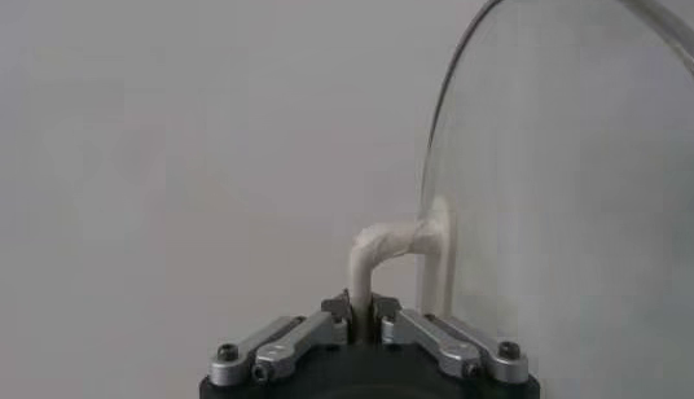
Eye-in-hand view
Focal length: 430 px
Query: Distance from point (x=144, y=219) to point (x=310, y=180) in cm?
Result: Around 20.9 centimeters.
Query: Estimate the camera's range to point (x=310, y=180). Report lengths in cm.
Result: Around 50.5 centimeters.
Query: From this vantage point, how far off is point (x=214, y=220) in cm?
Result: Around 51.1 centimeters.
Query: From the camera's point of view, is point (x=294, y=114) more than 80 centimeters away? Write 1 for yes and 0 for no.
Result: 0
